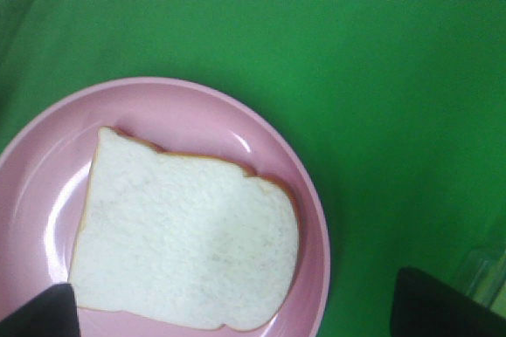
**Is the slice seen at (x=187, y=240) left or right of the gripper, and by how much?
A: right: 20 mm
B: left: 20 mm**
B

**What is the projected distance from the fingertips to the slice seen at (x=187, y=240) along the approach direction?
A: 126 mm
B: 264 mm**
A

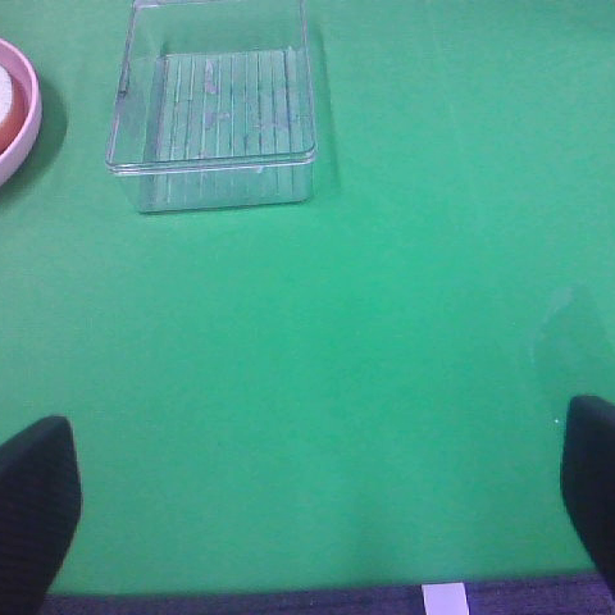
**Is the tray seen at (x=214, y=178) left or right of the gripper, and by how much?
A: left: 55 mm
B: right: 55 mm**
A

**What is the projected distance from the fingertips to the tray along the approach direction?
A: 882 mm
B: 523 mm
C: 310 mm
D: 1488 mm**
C

